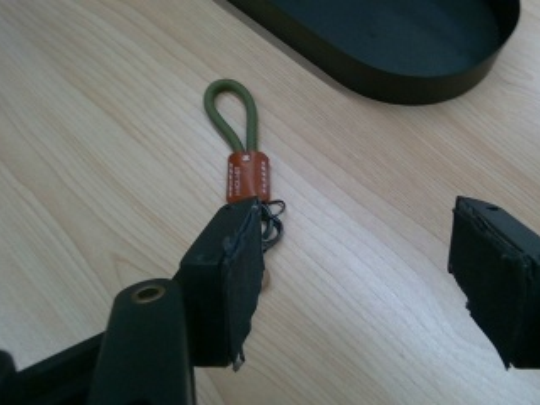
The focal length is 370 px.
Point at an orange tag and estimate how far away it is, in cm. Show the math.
Location: (247, 178)
Edge pixels: (228, 178), (269, 178)
Span in pixels = 269 - 228 = 41 px
Physical span ≈ 2.4 cm
Depth = focal length × physical span / span in pixels = 370 × 2.4 / 41 = 21.7 cm
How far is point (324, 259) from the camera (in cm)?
21.4
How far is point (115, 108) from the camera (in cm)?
25.0
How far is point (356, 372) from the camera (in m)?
0.191
